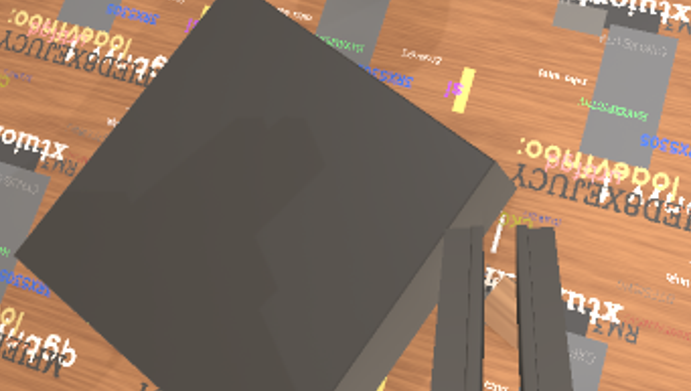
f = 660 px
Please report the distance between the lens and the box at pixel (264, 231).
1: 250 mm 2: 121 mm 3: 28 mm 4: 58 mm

1

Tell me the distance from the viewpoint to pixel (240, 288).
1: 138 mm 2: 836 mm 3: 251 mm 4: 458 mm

3

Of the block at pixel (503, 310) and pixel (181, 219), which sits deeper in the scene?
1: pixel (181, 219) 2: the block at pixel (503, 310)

2

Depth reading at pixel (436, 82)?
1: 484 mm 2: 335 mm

2

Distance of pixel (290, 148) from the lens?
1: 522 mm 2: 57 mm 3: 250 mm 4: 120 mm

3

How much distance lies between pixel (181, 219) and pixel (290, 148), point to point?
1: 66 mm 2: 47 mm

2

